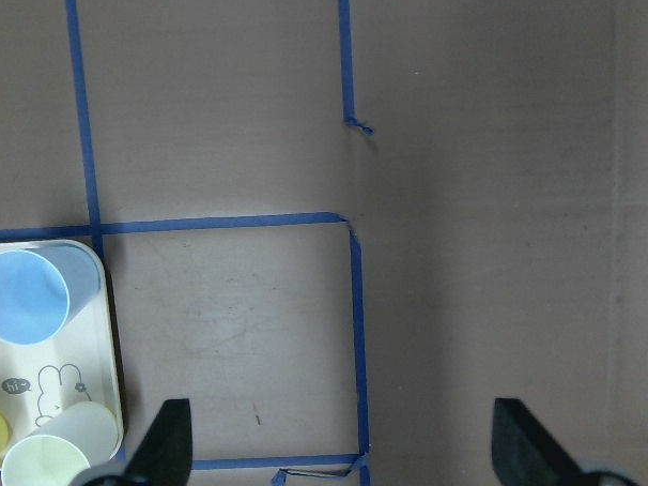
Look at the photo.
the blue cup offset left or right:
Left by 26.3 cm.
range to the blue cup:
44.1 cm.
